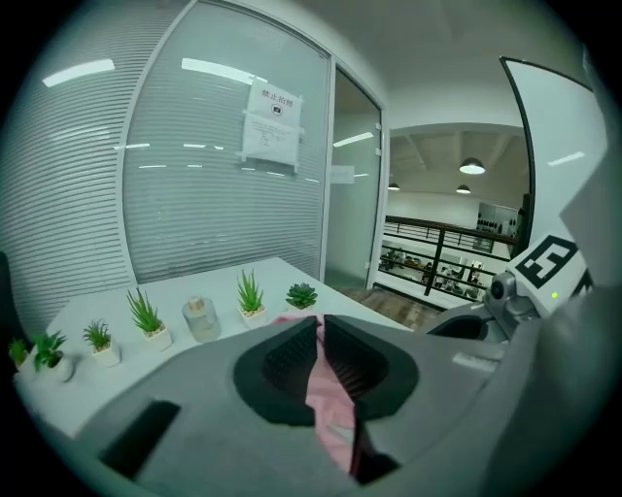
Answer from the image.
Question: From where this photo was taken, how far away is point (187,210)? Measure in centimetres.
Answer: 48.9 centimetres.

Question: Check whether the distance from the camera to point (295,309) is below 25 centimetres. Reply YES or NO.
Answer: NO.

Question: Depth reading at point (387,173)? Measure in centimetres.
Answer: 153.8 centimetres.

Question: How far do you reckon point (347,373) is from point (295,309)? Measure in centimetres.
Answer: 25.0 centimetres.

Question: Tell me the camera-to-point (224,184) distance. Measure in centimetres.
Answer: 56.9 centimetres.

